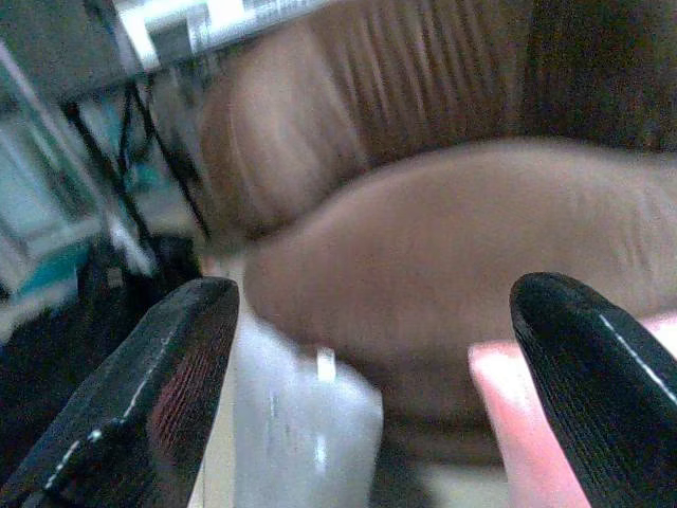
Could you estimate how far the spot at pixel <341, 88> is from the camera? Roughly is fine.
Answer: 88 cm
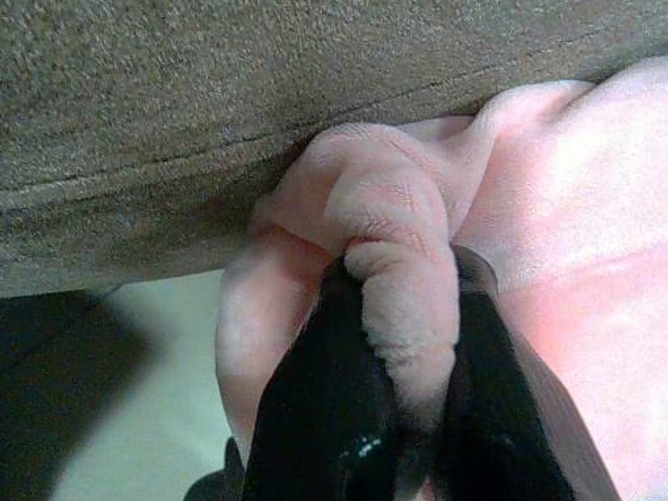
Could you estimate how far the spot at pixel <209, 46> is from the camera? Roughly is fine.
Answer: 8 cm
